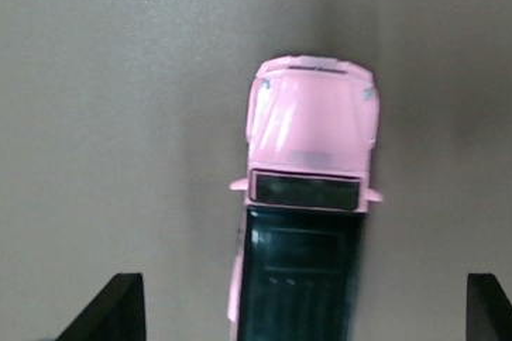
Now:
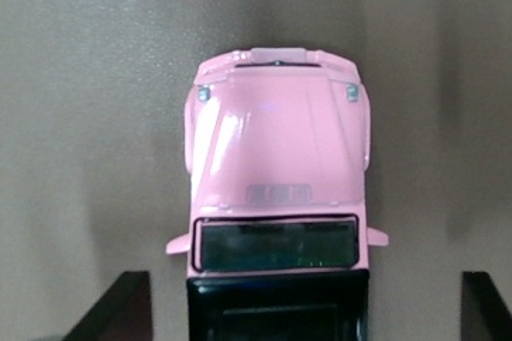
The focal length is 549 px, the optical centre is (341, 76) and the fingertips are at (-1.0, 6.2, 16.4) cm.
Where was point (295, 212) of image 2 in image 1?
[319, 172]
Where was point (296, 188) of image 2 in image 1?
[322, 155]
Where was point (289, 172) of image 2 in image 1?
[318, 144]
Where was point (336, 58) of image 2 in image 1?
[358, 67]
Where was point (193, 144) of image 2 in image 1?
[254, 117]
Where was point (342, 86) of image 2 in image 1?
[360, 89]
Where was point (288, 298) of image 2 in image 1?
[309, 225]
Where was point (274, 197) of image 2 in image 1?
[305, 160]
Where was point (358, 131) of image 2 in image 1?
[368, 122]
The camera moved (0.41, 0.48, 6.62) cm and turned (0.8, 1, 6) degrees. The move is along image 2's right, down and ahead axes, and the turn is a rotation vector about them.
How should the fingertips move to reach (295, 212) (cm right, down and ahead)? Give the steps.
Same point in image 1: (319, 172)
Lens distortion: small
Without the rotation = (319, 172) rotated by (-0.8, -1, -6) degrees = (320, 182)
Disparity in y = 182 - 212 = -30 px
Pixels from centre = 182 - 76 = 106 px
Depth = (focal length * move down - pixels from centre * move ahead) / disparity = (549 * 0.48 - 106 * 6.62) / (-30) = (263.52 - 701.72) / (-30) = -438.2 / (-30) = 14.6 cm
Right of the camera = (x - centre x) * depth / focal length = (295 - 341) * 14.6 / 549 = -1.2 cm
Down from the camera = (y - centre y) * depth / focal length = (212 - 76) * 14.6 / 549 = 3.6 cm
Offset = (right, down, depth) - fingertips = (-1.2, 3.6, 14.6) - (-1.0, 6.2, 16.4) = (-0.2, -2.6, -1.8) cm
Between the fingers? no
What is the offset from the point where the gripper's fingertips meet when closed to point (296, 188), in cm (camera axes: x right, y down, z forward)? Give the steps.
Same point in image 1: (322, 155)
Lens distortion: small
Without the rotation = (322, 155) rotated by (-0.8, -1, -6) degrees = (321, 165)
Disparity in x = 321 - 296 = 25 px
Pixels from centre = 321 - 341 = -20 px
Depth = (focal length * move right - pixels from centre * move ahead) / disparity = (549 * 0.41 - (-20) * 6.62) / 25 = (225.09 - (-132.4)) / 25 = 357.49 / 25 = 14.3 cm
Right of the camera = (x - centre x) * depth / focal length = (296 - 341) * 14.3 / 549 = -1.2 cm
Down from the camera = (y - centre y) * depth / focal length = (188 - 76) * 14.3 / 549 = 2.9 cm
Offset = (right, down, depth) - fingertips = (-1.2, 2.9, 14.3) - (-1.0, 6.2, 16.4) = (-0.2, -3.3, -2.1) cm
Between the fingers? no
